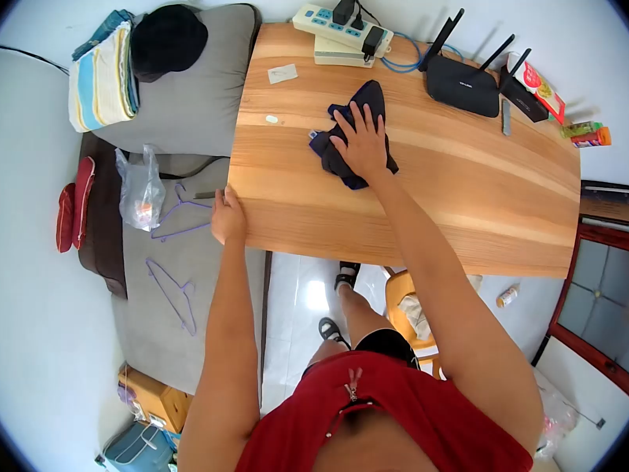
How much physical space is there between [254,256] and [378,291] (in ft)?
2.525

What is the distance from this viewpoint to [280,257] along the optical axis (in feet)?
4.270

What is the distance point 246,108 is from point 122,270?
3.590ft

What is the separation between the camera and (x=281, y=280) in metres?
1.317

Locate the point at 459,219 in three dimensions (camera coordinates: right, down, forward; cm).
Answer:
(34.6, -3.5, 50.1)

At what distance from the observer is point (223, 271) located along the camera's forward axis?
421mm

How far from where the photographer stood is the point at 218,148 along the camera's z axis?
27.74 inches

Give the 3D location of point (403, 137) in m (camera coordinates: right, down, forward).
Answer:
(0.201, -0.220, 0.484)

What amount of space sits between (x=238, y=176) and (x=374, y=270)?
95.0cm

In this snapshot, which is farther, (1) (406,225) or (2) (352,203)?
(2) (352,203)

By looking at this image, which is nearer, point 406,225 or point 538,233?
point 406,225

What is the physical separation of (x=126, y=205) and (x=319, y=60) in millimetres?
1000

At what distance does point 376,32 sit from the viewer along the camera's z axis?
34.7 cm

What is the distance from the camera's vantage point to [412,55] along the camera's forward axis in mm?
452

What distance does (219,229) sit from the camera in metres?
0.518

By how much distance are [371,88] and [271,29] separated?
0.316 meters

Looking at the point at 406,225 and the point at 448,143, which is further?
the point at 448,143

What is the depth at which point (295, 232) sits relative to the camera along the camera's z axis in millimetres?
522

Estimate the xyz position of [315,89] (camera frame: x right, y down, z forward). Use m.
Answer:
(0.003, -0.335, 0.480)

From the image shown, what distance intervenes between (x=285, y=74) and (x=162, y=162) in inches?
30.03

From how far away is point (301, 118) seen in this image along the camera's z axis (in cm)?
49.3
